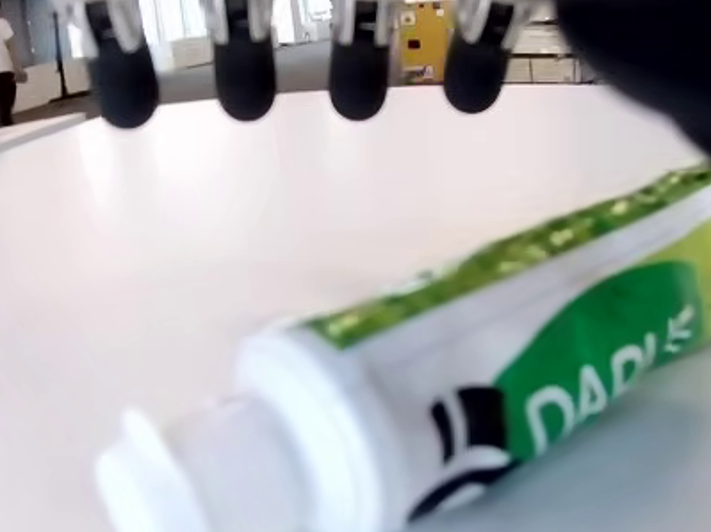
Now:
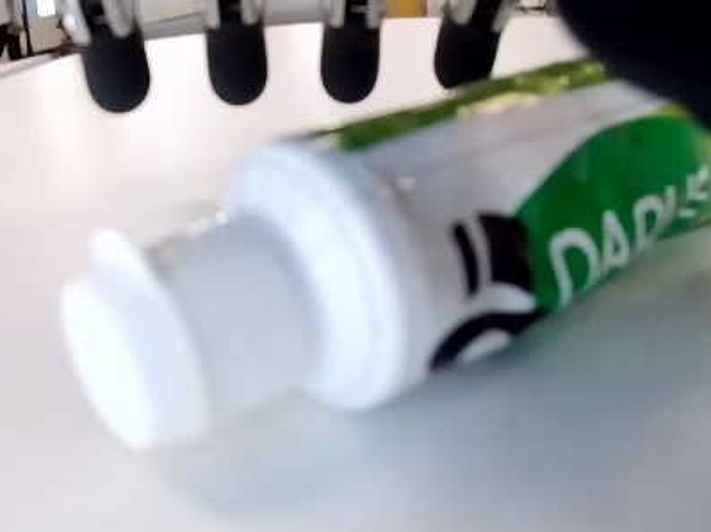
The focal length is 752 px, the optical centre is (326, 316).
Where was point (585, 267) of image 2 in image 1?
[561, 419]
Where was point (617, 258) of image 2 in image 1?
[593, 407]
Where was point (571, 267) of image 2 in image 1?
[546, 421]
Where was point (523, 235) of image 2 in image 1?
[500, 401]
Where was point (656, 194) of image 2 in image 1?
[635, 344]
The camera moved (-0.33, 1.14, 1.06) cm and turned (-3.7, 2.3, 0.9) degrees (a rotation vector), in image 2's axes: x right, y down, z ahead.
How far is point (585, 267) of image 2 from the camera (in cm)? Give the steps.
In image 1: (561, 419)
Lens distortion: too large to triangulate
Depth by eye ≈ 7.6 cm
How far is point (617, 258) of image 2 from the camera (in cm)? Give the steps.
In image 1: (593, 407)
Lens distortion: too large to triangulate
Depth by eye ≈ 8.0 cm
